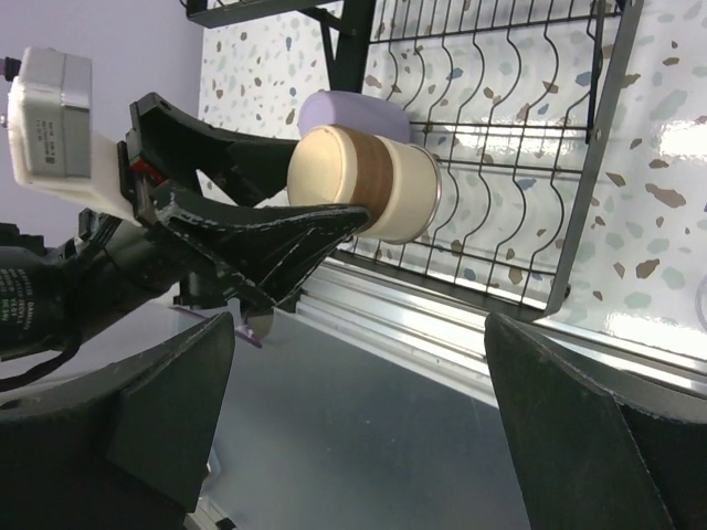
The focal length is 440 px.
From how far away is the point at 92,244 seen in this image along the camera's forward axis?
23.6 cm

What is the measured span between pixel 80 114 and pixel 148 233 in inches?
2.42

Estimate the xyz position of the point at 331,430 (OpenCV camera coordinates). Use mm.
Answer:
(-42, 220, 601)

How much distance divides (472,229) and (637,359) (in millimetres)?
191

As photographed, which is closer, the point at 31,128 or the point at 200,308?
the point at 31,128

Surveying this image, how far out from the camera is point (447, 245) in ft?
1.560

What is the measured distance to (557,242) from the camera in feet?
1.317

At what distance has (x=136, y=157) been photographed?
0.222m

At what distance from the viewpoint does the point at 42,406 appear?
0.070 meters

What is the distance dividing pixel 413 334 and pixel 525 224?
0.176 m

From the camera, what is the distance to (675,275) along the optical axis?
13.50 inches

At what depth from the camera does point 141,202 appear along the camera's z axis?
211 millimetres

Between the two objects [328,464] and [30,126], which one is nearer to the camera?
[30,126]

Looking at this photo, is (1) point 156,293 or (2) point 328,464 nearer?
(1) point 156,293

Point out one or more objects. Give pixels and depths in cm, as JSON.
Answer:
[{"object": "lavender cup", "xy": [351, 110], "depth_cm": 41.2}, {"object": "held tan cup", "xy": [370, 182], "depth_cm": 26.4}]

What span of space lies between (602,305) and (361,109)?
0.285 metres

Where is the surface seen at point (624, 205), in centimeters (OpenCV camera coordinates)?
(22.2, -5.6, 36.4)

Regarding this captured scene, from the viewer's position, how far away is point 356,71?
1.633ft
